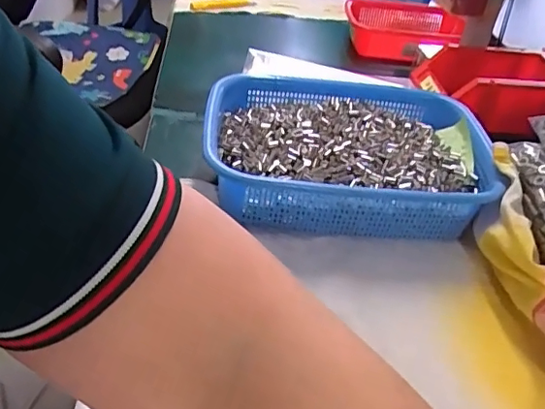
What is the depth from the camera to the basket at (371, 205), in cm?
57.3
